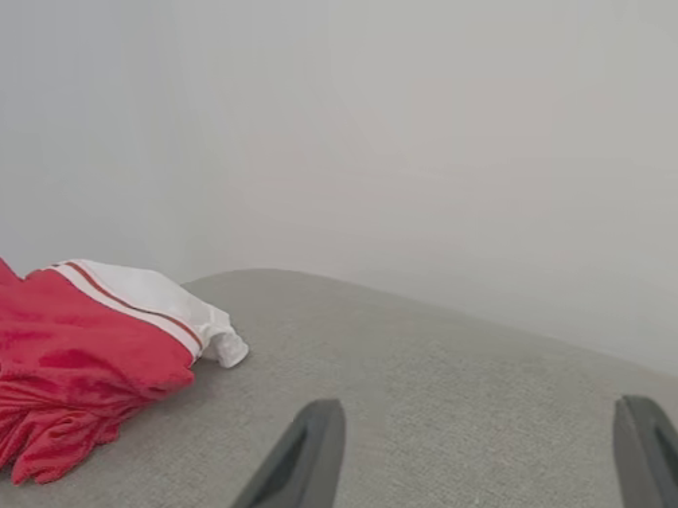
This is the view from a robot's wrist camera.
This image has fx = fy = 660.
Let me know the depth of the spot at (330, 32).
67.9 centimetres or so.
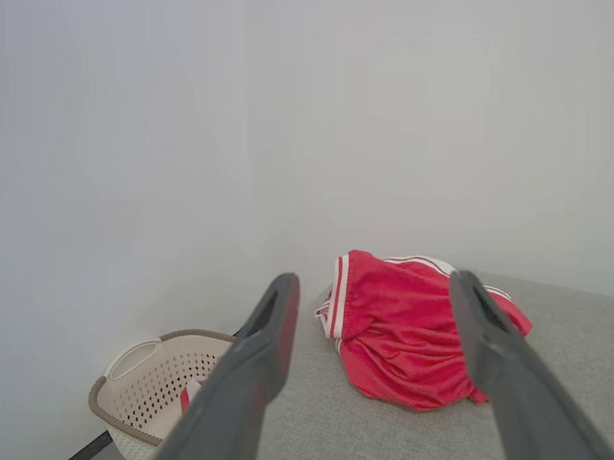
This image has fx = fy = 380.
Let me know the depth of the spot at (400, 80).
63.3 centimetres or so.
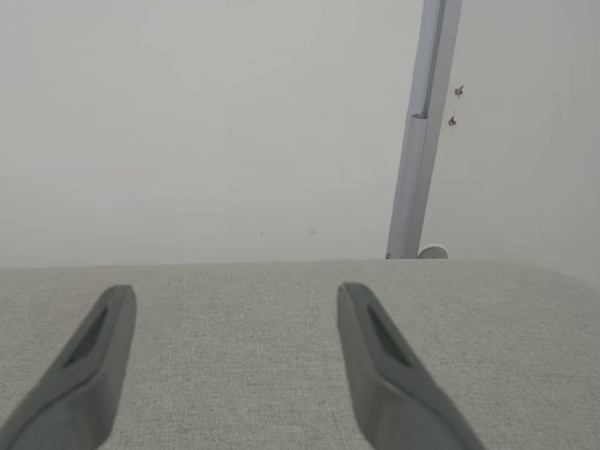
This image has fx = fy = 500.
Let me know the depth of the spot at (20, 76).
49.5 centimetres or so.
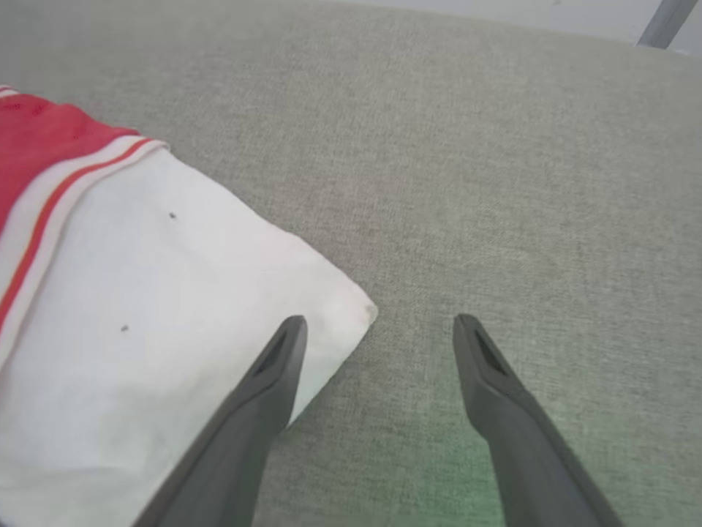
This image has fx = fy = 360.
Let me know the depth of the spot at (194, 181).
14.5 centimetres or so.
